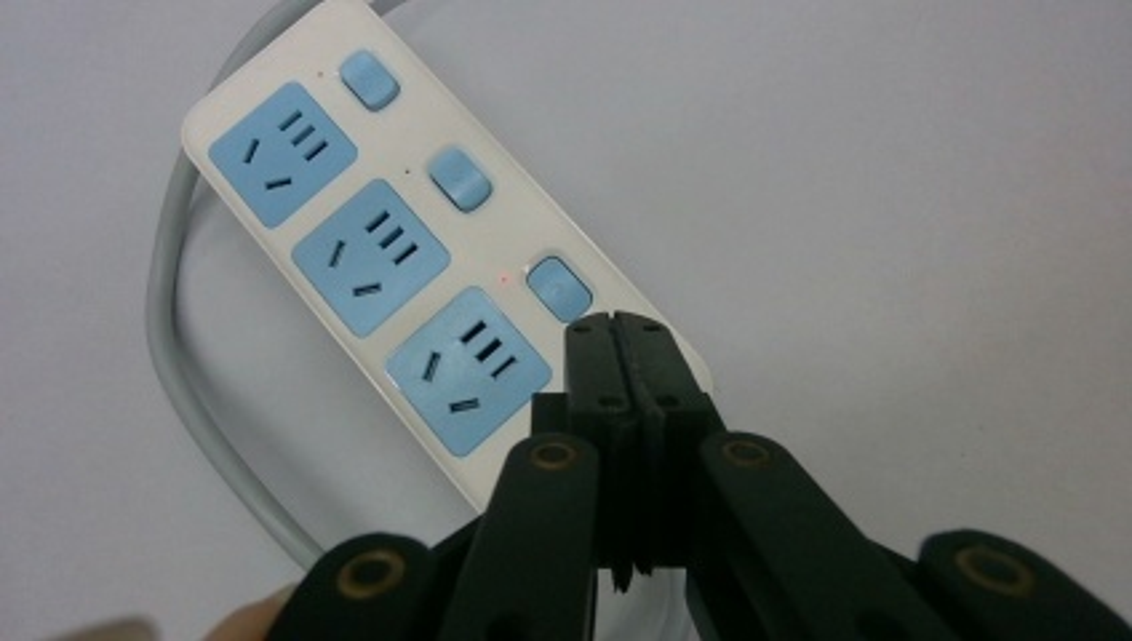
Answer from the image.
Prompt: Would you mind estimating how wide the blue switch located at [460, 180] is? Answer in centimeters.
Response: approx. 1.2 cm

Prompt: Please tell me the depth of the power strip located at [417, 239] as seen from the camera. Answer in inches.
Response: approx. 6.3 in

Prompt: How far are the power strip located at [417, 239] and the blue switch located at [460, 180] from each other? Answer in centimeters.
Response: approx. 2.0 cm

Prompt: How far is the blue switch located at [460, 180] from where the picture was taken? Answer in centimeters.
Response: approx. 16.0 cm

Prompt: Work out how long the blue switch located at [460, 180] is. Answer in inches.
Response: approx. 0.7 in

